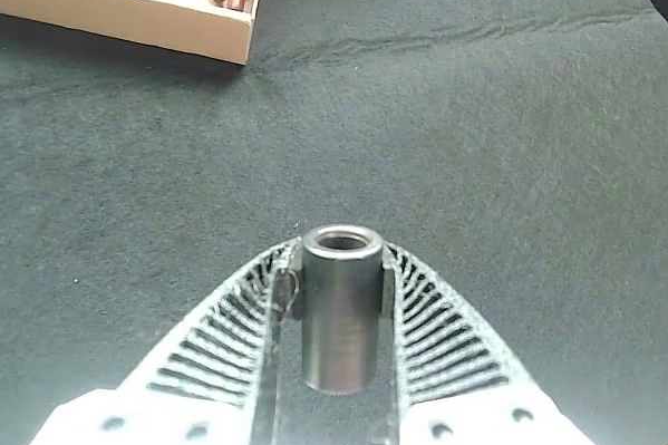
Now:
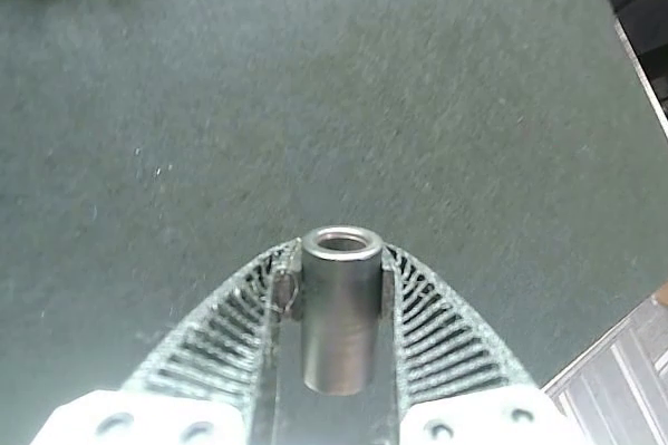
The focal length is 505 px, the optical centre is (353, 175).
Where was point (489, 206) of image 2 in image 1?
[589, 267]
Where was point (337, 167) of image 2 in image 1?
[442, 225]
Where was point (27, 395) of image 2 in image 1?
hidden
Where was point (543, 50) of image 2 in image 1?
[636, 121]
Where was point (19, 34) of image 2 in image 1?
[200, 118]
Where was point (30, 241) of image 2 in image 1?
[203, 275]
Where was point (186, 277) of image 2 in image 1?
hidden
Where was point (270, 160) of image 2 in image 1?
[385, 217]
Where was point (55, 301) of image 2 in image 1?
hidden
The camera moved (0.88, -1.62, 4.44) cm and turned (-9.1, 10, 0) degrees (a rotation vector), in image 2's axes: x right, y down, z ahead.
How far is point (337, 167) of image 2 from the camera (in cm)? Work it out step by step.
Match in image 1: (442, 225)
Lens distortion: small
Corrected for the turn = (442, 225) rotated by (9.1, -10, 0) degrees = (353, 144)
Disparity in y = 144 - 167 = -23 px
Pixels from centre = 144 - 175 = -31 px
Depth = (focal length × move down - pixels from centre × move ahead) / disparity = (505 × (-1.62) - (-31) × 4.44) / (-23) = (-818.1 - (-137.64)) / (-23) = -680.46 / (-23) = 29.6 cm
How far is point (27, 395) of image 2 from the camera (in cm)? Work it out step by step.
Match in image 1: hidden, so can't triangulate
Depth by eye ≈ 19.5 cm
